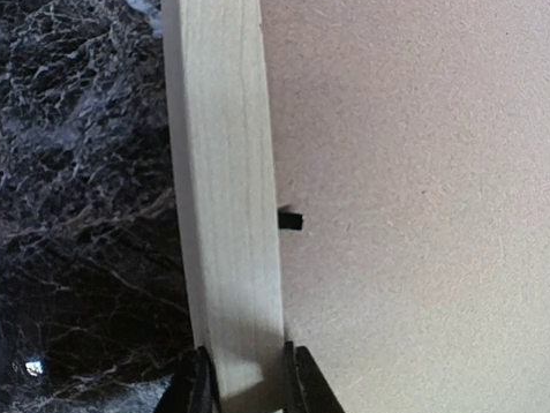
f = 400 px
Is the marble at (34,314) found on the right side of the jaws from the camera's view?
Nope
